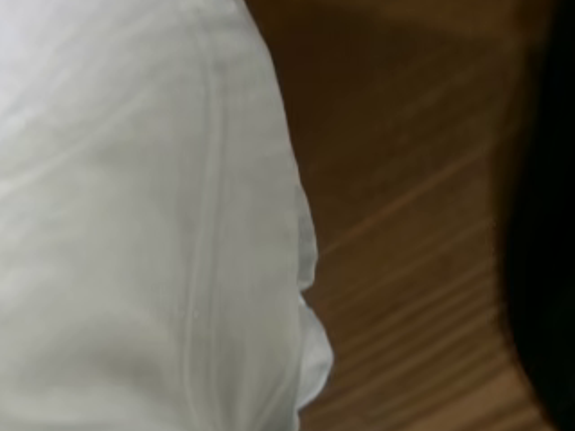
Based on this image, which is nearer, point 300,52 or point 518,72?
point 518,72

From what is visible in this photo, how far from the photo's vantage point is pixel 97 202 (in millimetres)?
333

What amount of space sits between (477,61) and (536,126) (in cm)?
4.5

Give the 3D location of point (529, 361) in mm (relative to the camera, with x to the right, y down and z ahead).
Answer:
(123, 75, 301)

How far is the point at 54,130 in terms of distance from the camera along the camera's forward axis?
339 millimetres

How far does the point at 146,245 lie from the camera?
12.79 inches

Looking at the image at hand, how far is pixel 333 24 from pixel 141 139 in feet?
0.41

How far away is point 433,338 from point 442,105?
0.12 metres

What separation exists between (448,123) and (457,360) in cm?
12.5

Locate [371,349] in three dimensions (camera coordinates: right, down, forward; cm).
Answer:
(4.5, 7.3, 31.9)

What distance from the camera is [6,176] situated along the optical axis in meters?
0.34

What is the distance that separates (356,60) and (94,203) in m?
0.17

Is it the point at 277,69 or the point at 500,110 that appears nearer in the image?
the point at 500,110

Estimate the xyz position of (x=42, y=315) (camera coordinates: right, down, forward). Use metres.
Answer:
(-0.147, 0.060, 0.337)

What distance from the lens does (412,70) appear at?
1.042ft

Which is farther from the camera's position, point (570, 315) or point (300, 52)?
point (300, 52)

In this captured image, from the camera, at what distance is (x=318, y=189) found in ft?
1.07

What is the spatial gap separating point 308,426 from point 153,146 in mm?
181

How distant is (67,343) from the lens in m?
0.33

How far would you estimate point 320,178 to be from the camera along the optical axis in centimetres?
32.6

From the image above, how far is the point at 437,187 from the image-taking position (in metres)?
0.31
